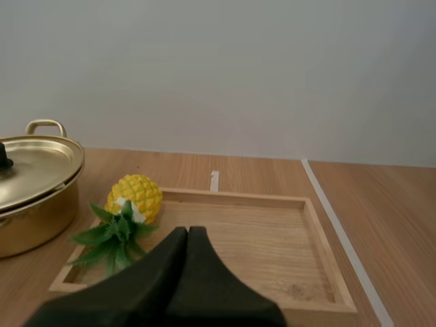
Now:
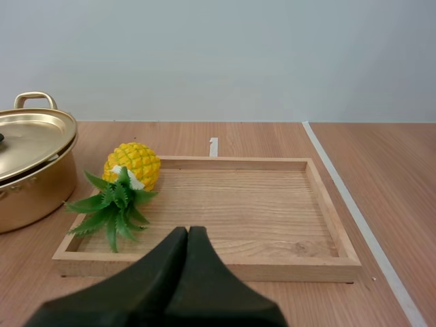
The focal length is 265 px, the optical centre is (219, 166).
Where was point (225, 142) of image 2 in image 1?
[225, 176]
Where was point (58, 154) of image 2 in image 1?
[64, 183]
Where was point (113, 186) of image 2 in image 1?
[117, 219]
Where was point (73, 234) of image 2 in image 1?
[72, 265]
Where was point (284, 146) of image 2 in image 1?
[283, 184]
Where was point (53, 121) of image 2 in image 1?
[62, 149]
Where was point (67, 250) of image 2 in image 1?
[64, 281]
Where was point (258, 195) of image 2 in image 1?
[256, 232]
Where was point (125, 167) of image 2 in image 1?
[129, 200]
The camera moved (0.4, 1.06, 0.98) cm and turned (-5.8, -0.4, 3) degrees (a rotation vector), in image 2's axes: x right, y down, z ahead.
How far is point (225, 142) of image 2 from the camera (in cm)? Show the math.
Match in image 1: (225, 176)
Lens distortion: small
Without the rotation = (225, 176) rotated by (5.8, 0.4, -3) degrees = (227, 149)
Shift in y = 149 - 142 = 7 px, too small to triangulate
Estimated depth ≈ 42.5 cm
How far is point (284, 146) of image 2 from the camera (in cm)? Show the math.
Match in image 1: (283, 184)
Lens distortion: small
Without the rotation = (283, 184) rotated by (5.8, 0.4, -3) degrees = (285, 154)
Shift in y = 154 - 146 = 8 px, too small to triangulate
Estimated depth ≈ 41.2 cm
